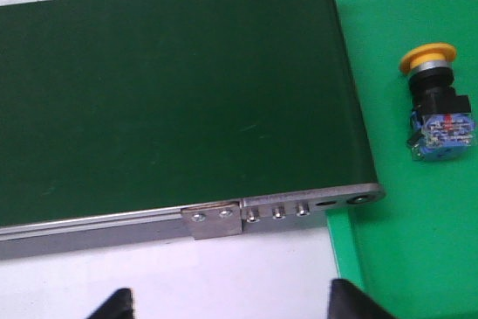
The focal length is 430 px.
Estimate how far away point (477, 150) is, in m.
0.315
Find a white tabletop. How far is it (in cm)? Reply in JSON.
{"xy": [230, 279], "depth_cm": 29.3}
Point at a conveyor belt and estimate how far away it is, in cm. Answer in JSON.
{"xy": [144, 114], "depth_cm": 25.2}
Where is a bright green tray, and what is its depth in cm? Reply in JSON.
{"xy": [405, 288], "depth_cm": 28.7}
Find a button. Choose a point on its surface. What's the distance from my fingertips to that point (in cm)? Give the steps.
Where the fingertips would meet: at (238, 316), depth ~ 11.7 cm
Button: at (439, 103), depth ~ 29.1 cm
Ahead = object depth - fingertip depth = 29.1 - 11.7 = 17.4 cm
Right of the fingertips ~ 13.9 cm
Down from the fingertips ~ -9.6 cm
Total distance = sqrt(ahead**2 + right**2 + down**2) = sqrt(17.4**2 + 13.9**2 + (-9.6)**2) = 24.3 cm
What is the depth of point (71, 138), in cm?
24.8
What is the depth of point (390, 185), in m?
0.308
